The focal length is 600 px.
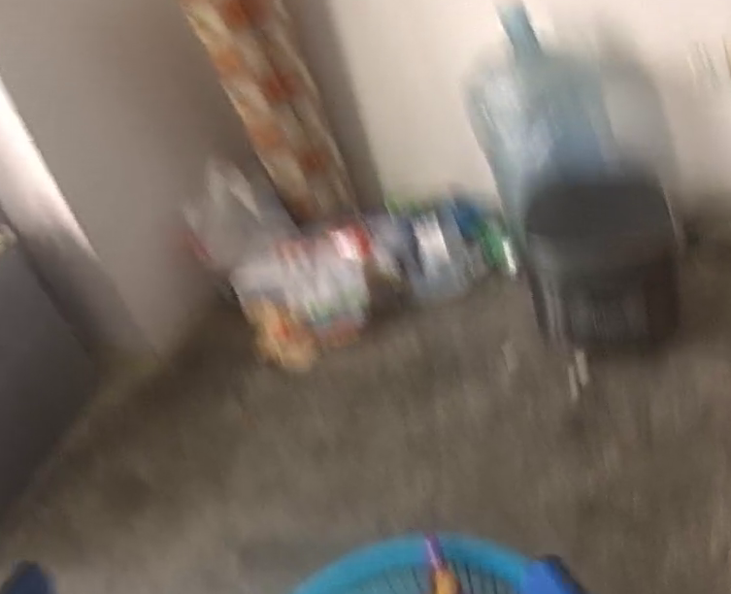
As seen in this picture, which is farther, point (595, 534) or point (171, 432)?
point (171, 432)

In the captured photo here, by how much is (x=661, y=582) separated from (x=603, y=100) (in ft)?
2.884

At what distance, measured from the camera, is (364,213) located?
1.610m

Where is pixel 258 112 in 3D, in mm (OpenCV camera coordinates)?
(-229, -425, 1297)

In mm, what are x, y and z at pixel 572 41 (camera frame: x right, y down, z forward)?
(438, -547, 1122)

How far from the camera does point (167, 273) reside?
135.0cm

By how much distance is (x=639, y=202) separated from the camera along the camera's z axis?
0.841m

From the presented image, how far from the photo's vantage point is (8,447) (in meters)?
1.036

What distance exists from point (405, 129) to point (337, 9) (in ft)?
1.102

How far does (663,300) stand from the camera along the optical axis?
0.804 metres

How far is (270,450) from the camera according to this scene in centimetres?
93.3

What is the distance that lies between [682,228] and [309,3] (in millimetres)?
962

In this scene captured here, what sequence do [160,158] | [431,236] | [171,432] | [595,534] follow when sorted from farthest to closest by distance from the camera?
[160,158]
[431,236]
[171,432]
[595,534]

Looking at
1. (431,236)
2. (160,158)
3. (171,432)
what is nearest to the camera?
(171,432)

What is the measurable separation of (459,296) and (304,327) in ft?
0.999

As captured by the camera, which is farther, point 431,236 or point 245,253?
point 245,253

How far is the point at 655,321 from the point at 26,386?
1188 millimetres

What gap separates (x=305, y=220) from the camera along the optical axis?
146.4 cm

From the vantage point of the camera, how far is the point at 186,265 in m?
1.394

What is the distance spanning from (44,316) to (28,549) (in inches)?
20.51

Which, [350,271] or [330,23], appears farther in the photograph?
[330,23]

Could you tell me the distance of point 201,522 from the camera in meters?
0.839

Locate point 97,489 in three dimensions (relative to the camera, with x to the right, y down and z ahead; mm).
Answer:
(-495, 347, 984)
